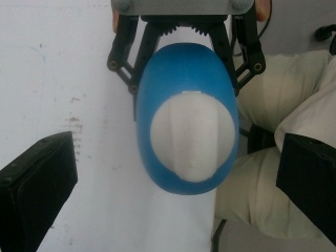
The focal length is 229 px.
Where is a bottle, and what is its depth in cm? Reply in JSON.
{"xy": [185, 123], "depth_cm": 9.4}
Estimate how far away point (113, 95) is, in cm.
37.4
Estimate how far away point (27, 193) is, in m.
0.065
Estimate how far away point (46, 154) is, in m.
0.077
